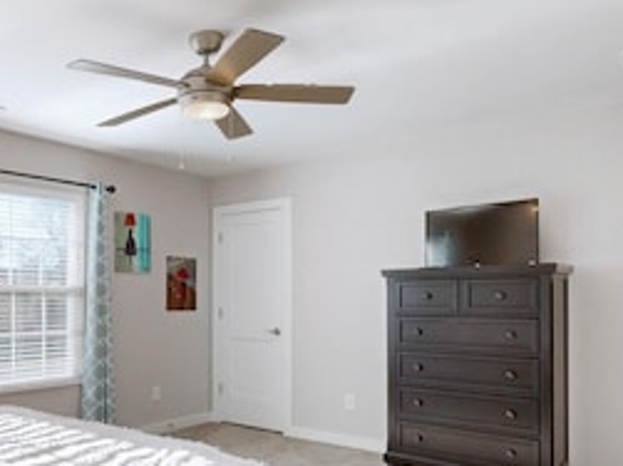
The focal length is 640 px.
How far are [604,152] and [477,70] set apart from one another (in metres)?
1.21

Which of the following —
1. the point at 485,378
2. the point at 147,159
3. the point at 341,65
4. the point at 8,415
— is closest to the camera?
the point at 8,415

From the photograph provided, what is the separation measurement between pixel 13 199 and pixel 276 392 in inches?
112

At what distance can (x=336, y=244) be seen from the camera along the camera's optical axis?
17.9 ft

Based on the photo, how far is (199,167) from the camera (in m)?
5.72

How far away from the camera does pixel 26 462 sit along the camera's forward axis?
1.96 m

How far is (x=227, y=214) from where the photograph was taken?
6077mm

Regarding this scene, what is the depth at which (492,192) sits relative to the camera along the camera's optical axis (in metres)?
4.87

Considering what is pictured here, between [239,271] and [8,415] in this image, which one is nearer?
[8,415]

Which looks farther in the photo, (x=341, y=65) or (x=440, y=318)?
(x=440, y=318)

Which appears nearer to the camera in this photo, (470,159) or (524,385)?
(524,385)

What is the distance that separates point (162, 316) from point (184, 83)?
315cm

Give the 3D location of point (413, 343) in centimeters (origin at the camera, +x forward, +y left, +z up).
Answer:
(454, -63, -77)

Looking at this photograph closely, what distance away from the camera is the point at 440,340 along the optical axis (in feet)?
14.6

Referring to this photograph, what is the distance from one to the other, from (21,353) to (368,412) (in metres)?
2.76

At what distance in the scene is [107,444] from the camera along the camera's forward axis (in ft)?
7.36

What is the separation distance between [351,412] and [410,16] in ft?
10.7

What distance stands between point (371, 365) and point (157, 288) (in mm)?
1915

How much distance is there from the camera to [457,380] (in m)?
4.37

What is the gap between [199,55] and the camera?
3.11 m

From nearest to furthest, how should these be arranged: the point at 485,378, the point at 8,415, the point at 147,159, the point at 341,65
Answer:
the point at 8,415
the point at 341,65
the point at 485,378
the point at 147,159

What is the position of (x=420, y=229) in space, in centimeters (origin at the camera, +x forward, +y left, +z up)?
(509, -74, 0)

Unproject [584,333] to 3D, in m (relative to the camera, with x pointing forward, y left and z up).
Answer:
(4.50, -1.65, -0.67)
